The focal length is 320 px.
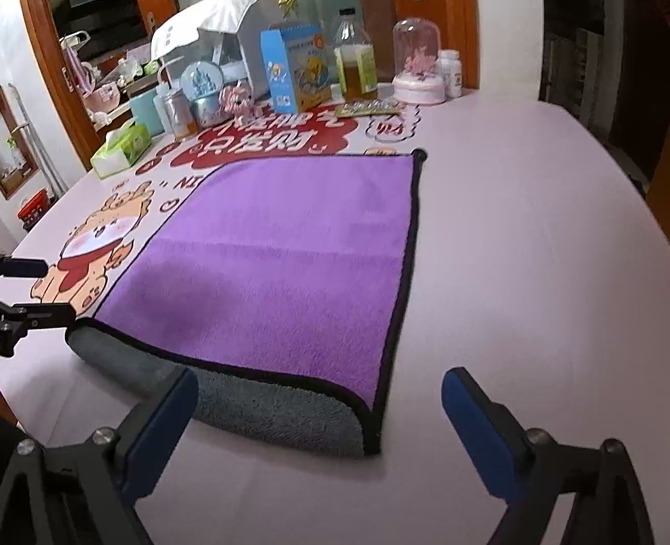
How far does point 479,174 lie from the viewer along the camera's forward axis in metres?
0.343

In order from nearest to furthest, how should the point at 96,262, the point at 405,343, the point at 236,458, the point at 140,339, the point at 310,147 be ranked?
the point at 236,458
the point at 405,343
the point at 140,339
the point at 96,262
the point at 310,147

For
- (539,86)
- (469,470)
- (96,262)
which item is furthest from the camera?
(539,86)

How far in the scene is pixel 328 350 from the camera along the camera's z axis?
8.27 inches

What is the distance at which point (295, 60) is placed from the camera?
1.580ft

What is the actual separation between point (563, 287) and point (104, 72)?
228.7 centimetres

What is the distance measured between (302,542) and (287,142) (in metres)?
0.489

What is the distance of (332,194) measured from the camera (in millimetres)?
335

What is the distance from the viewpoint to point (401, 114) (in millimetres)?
501

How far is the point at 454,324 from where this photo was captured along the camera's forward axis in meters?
0.215

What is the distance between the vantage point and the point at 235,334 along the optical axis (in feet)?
0.746

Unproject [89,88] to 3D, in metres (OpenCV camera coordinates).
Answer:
(-1.233, -0.959, 1.026)

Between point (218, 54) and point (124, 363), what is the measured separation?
692mm

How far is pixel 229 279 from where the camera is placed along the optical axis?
0.268 m

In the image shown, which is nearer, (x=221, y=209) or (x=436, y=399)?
(x=436, y=399)

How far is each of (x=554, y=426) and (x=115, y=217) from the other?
1.893 ft

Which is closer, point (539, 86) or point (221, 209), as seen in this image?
point (221, 209)

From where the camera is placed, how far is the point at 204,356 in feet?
0.708

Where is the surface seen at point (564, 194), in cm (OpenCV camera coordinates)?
(28.4, -9.7, 30.5)

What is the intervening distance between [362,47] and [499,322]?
52.5 centimetres

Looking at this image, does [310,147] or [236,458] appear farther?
[310,147]

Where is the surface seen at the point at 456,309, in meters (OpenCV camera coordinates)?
(0.091, 0.027, 0.223)

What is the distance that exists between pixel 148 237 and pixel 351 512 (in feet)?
1.203
